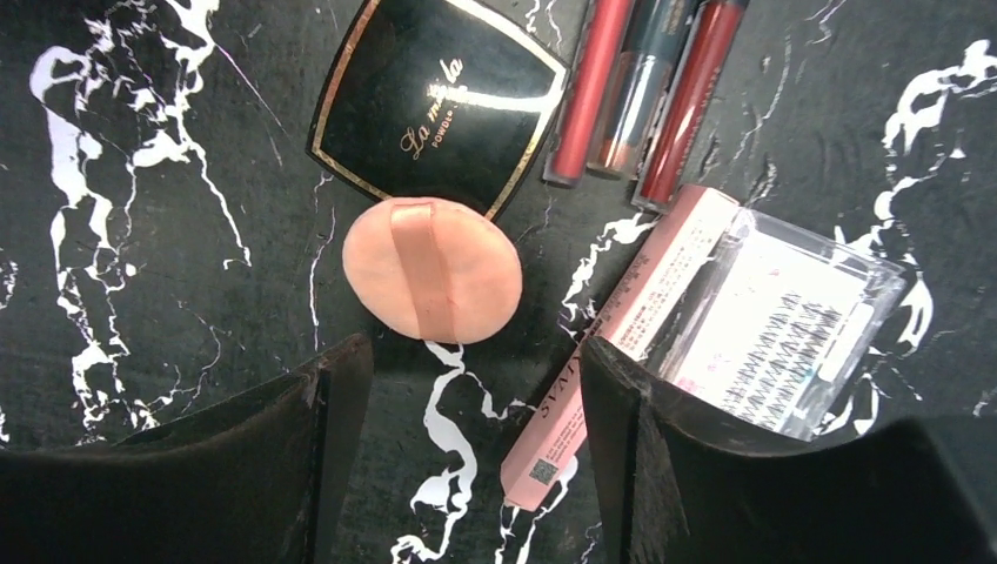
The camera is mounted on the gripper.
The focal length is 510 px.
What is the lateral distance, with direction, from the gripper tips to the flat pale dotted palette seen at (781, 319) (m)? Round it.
0.11m to the right
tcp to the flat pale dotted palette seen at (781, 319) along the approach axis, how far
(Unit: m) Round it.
Around 0.03m
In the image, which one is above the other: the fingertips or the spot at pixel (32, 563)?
The fingertips
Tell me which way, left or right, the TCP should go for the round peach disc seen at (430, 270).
Left
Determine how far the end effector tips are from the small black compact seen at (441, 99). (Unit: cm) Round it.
Around 7cm
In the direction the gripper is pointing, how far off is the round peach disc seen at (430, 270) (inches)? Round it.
Around 1in
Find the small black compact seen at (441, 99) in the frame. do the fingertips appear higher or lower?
Lower
